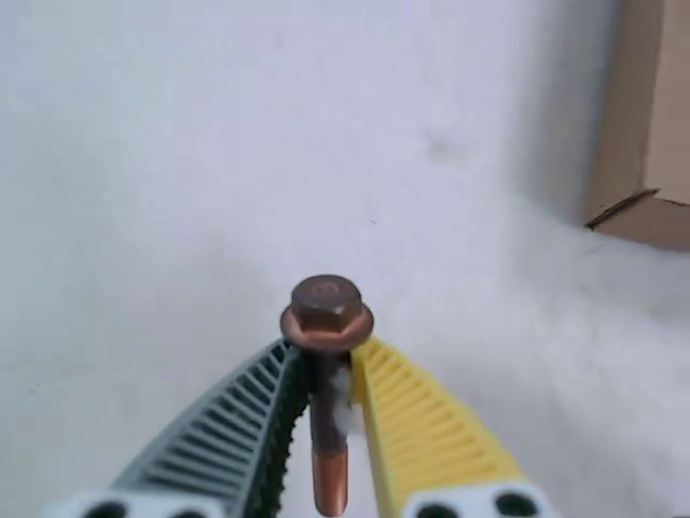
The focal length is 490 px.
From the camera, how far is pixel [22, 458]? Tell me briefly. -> It's roughly 0.182 m from the lens.
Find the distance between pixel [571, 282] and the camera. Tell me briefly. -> About 0.182 m from the camera.
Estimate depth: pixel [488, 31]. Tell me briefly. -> Depth: 0.201 m.
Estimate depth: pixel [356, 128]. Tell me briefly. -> About 0.197 m from the camera.
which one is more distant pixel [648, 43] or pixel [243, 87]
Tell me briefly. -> Pixel [243, 87], it's more distant.
